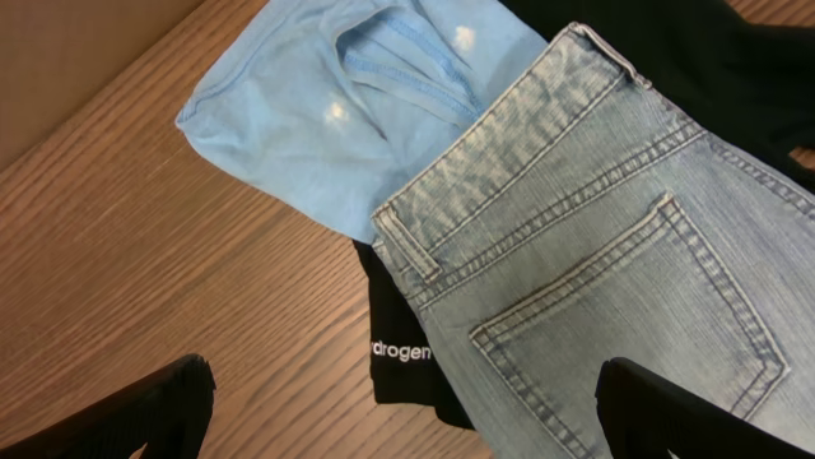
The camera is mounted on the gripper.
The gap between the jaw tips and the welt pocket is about 182 millimetres.
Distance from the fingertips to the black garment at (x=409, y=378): 174 millimetres.
